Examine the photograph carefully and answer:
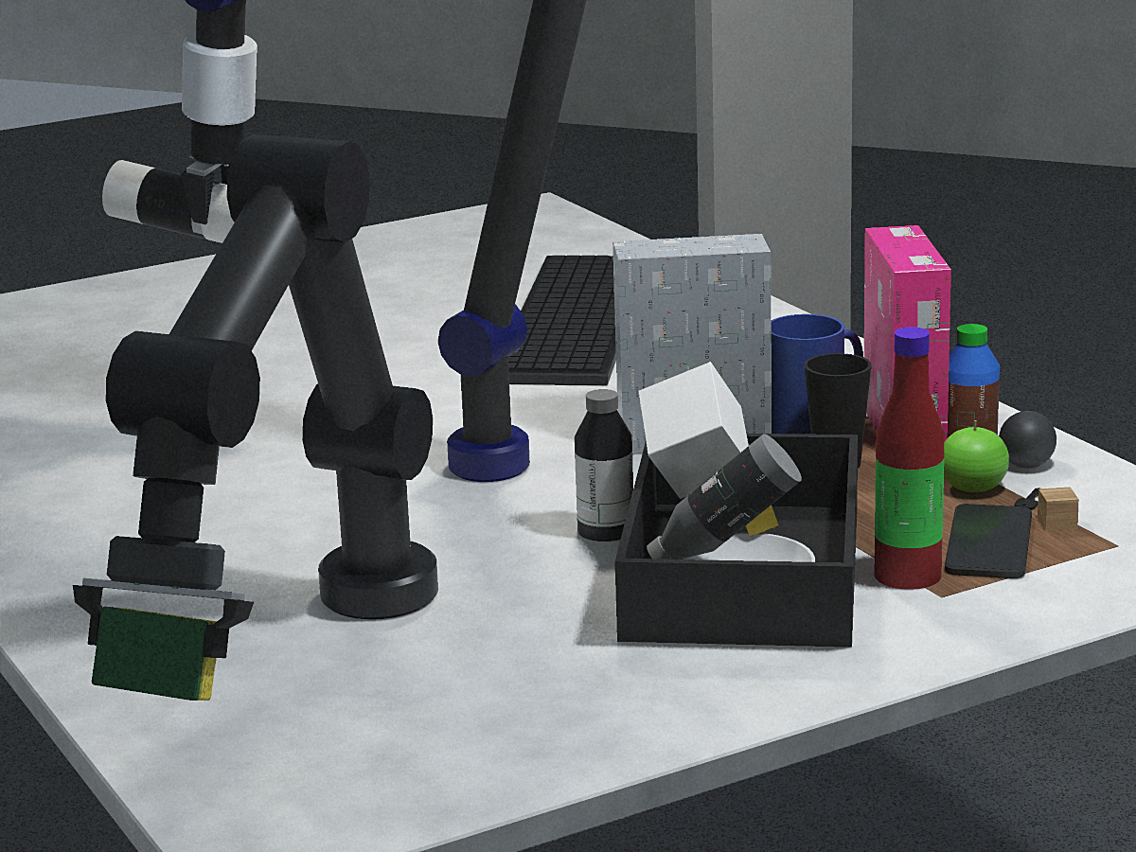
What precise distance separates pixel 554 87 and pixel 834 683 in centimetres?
63.2

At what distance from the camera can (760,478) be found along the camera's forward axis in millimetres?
2128

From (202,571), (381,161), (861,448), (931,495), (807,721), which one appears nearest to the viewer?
(202,571)

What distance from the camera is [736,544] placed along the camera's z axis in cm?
223.9

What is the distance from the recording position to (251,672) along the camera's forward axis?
81.78 inches

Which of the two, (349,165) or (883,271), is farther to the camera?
(883,271)

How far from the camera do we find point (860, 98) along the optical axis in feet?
19.679

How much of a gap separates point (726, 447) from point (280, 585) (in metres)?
0.425

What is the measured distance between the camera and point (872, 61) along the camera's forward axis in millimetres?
5952

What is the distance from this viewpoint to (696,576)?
81.69 inches

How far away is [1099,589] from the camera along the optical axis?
2.171 meters

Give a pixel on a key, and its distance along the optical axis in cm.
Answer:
(1028, 501), 235.0 cm

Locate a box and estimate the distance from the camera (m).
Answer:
(691, 427), 2.204 m

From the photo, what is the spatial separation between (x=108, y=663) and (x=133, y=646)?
0.025m

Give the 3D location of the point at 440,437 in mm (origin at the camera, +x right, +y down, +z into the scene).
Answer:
(-133, 12, 2568)

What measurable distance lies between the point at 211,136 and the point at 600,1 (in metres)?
3.825

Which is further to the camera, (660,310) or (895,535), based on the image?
(660,310)

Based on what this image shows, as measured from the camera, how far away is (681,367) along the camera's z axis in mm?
2475

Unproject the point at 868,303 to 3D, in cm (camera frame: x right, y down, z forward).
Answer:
(31.0, -12.7, 253.7)
